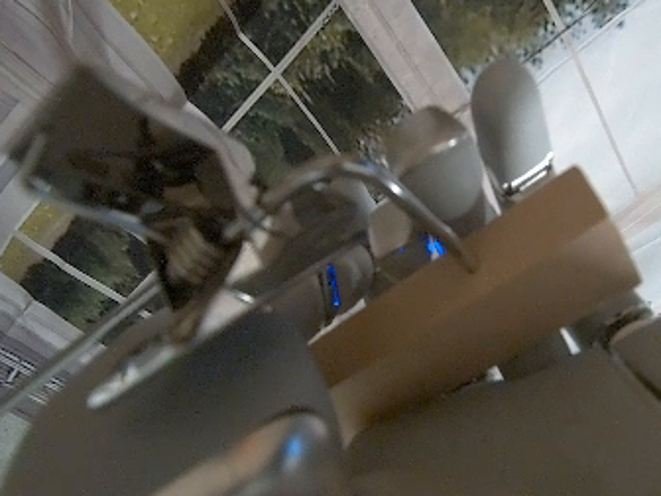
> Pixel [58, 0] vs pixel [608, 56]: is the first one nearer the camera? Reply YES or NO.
NO.
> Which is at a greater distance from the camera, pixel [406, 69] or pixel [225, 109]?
Pixel [225, 109].
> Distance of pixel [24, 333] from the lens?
Approximately 645 millimetres.
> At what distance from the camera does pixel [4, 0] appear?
Approximately 440 millimetres.
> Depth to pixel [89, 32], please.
Approximately 420 millimetres.
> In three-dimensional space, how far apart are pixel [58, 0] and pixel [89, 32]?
Approximately 31 millimetres.
